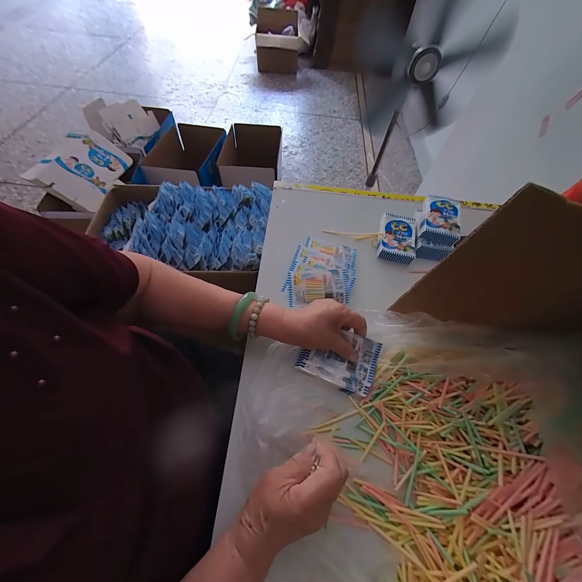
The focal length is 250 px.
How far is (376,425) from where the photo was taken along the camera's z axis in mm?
344

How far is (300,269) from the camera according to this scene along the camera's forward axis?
0.46 m

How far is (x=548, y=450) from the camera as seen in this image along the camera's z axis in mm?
279

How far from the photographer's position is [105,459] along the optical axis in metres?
0.20

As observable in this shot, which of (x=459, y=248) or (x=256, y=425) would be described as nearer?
(x=459, y=248)

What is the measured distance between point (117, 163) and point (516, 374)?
3.974 feet

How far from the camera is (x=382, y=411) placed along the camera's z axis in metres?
0.35

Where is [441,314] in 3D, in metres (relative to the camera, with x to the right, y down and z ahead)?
(0.201, 0.032, 0.331)

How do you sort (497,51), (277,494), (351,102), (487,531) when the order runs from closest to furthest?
1. (277,494)
2. (487,531)
3. (497,51)
4. (351,102)

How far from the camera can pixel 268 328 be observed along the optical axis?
342 mm

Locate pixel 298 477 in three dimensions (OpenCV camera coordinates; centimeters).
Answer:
(0.7, 19.5, 25.9)

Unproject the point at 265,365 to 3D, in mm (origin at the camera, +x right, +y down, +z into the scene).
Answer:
(-40, 114, 378)

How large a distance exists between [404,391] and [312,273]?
0.771ft

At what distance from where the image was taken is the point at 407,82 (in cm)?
72.7

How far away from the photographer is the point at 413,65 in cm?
68.1

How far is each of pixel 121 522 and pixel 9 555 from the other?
0.07 metres

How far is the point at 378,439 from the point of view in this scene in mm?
339

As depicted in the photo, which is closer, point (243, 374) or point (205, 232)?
point (243, 374)

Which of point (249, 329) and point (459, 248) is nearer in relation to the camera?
point (459, 248)

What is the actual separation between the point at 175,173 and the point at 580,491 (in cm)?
113.8

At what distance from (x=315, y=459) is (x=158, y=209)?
66.1cm

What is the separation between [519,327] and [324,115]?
2.41 meters

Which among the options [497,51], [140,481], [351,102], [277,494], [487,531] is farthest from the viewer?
[351,102]
